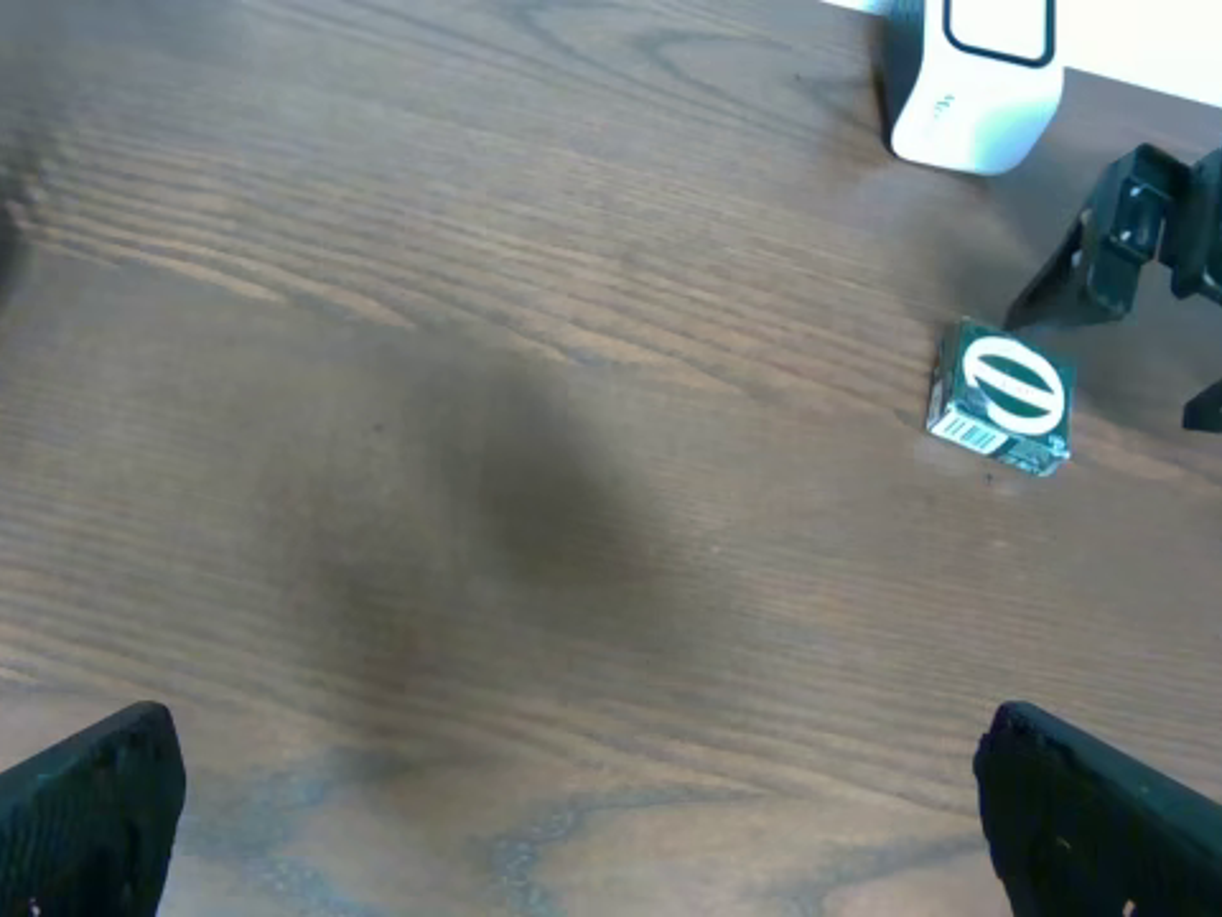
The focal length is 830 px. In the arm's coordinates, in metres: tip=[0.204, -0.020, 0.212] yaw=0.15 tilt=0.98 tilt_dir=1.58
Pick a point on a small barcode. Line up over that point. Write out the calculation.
Small barcode: pixel (961, 429)
Spot straight below the gripper: (439, 859)
Gap right in the picture ≈ 0.238 m
Gap up in the picture ≈ 0.195 m
Picture right, in the arm's axes = (cos(yaw), sin(yaw)) = (cos(0.15), sin(0.15)) = (0.989, 0.149)
Picture up, in the arm's axes = (-sin(yaw), cos(yaw)) = (-0.149, 0.989)
Move = gap right * picture right + gap up * picture up = 0.238 * (0.989, 0.149) + 0.195 * (-0.149, 0.989) = (0.206, 0.228) m
New position = tip + move = (0.204, -0.020) + (0.206, 0.228) = (0.410, 0.208) m
Distance to move = sqrt(0.206^2 + 0.228^2) = 0.307 m
Lined up already (within 0.02 m)? 0.307 >= 0.02, so no
